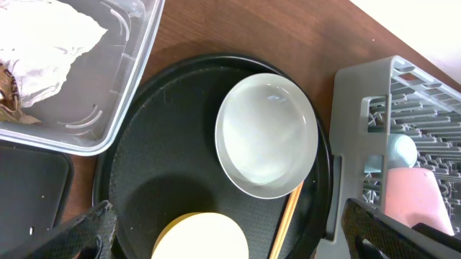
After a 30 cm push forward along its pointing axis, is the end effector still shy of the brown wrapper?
no
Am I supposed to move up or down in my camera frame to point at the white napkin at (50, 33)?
Move up in the image.
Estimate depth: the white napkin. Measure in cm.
Roughly 22.3 cm.
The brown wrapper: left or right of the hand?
Easy: left.
